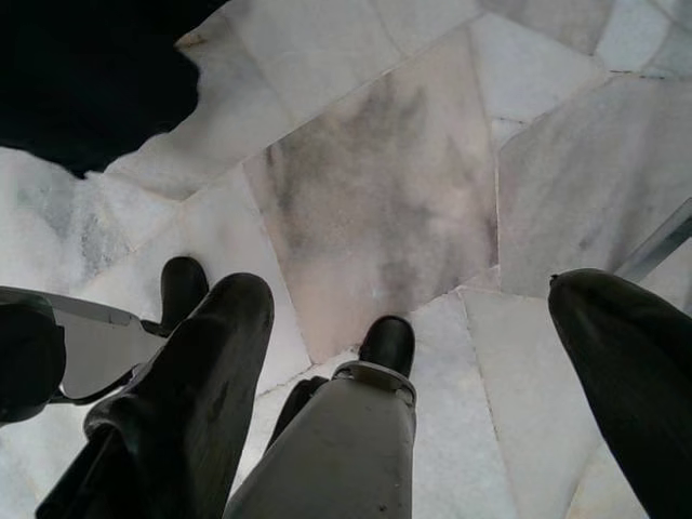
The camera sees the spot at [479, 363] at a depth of 608 mm.
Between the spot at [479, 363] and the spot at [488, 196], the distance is 235 mm.
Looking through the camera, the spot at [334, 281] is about 635 mm away.
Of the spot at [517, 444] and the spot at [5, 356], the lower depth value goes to the spot at [5, 356].
